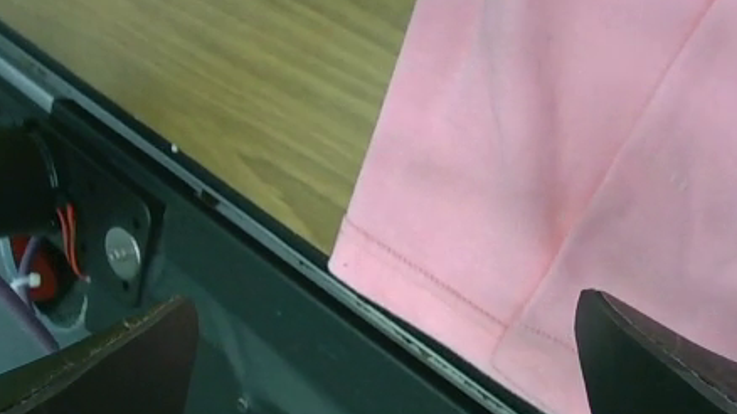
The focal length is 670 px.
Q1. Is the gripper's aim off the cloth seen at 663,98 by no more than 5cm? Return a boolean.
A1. False

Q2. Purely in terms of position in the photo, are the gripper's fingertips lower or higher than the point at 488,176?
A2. Lower

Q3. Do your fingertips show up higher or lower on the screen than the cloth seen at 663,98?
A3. Lower

